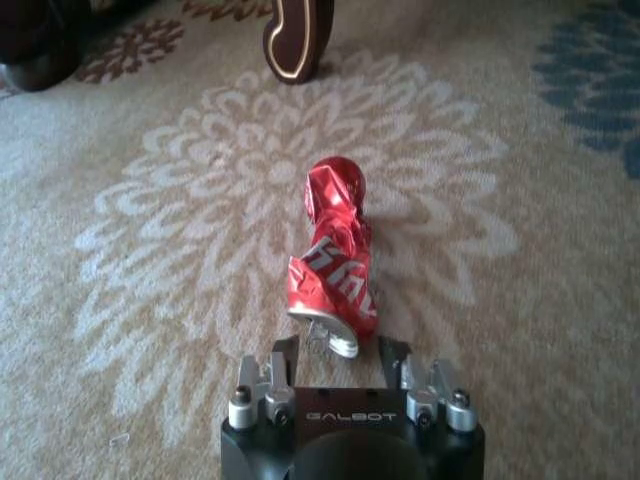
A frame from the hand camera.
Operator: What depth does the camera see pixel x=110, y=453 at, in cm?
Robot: Pixel x=110, y=453 sits about 21.7 centimetres away.
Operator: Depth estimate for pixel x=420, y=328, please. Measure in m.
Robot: Approximately 0.230 metres.
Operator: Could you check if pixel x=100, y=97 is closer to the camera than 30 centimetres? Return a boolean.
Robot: false
